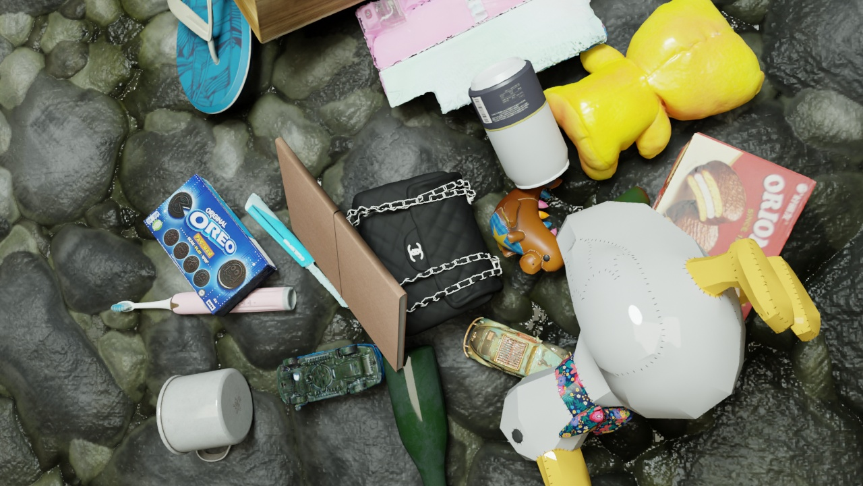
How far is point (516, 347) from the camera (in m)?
0.599
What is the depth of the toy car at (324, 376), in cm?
66.0
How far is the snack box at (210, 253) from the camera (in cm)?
68.9
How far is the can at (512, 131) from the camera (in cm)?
59.7
